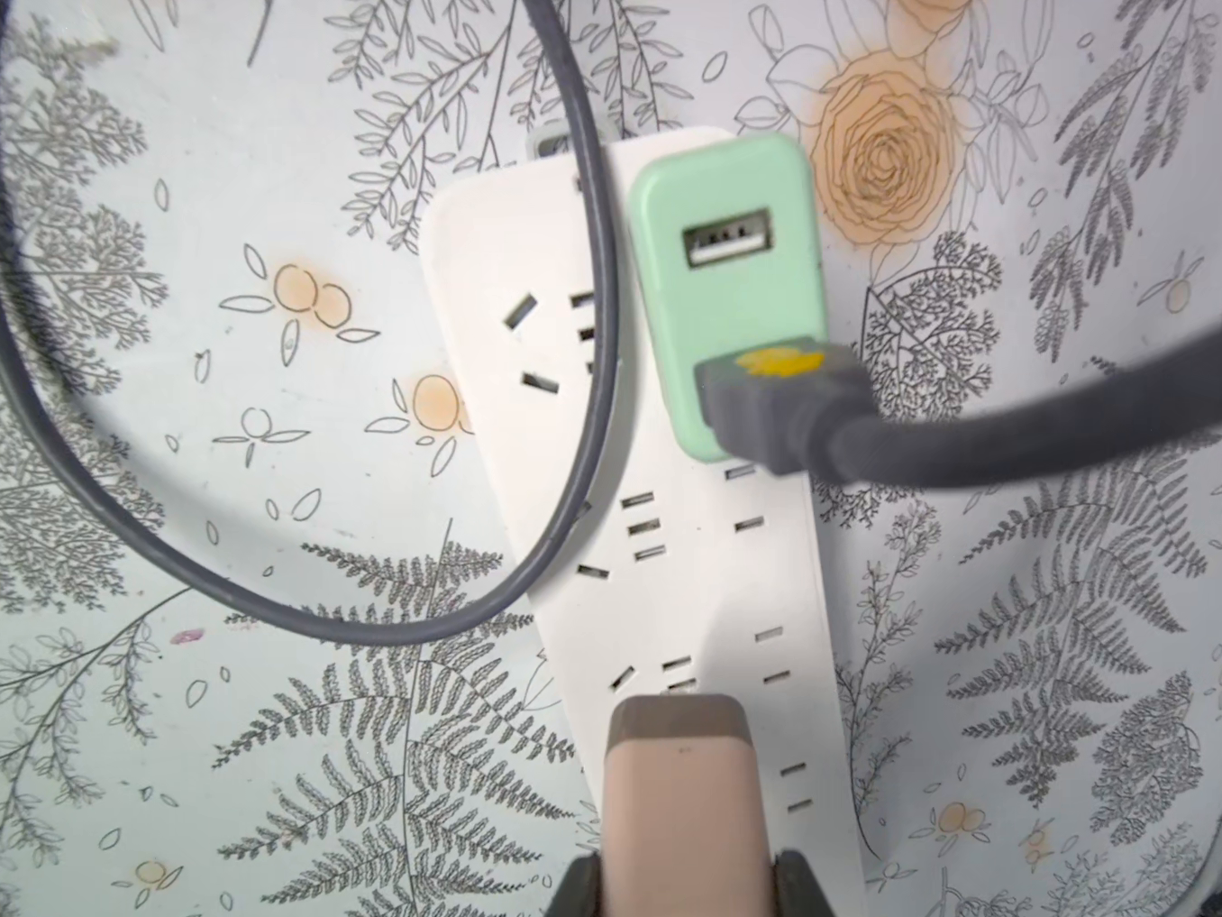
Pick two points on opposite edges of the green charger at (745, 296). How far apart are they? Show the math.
Real size ≈ 2.6 cm
Endpoints: (645, 313), (821, 284)
Size in the image = √((821 − 645)² + (313 − 284)²) = 178 px
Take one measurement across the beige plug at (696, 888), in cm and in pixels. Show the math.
Real size ≈ 2.2 cm
Endpoints: (601, 888), (772, 888)
Size in the image = 772 − 601 = 171 px
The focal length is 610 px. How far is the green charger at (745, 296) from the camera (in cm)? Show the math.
Distance from the camera = focal length × real size ÷ size in the image = 610 × 2.6 ÷ 178 = 8.9 cm
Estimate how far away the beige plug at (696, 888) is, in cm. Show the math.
Distance from the camera = focal length × real size ÷ size in the image = 610 × 2.2 ÷ 171 = 7.8 cm
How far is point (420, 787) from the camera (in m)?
0.189
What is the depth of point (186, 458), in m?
0.150
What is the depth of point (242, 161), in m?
0.135
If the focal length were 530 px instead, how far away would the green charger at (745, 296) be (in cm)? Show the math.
Distance from the camera = focal length × real size ÷ size in the image = 530 × 2.6 ÷ 178 = 7.7 cm
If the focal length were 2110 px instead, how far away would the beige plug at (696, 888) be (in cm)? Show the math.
Distance from the camera = focal length × real size ÷ size in the image = 2110 × 2.2 ÷ 171 = 27.1 cm
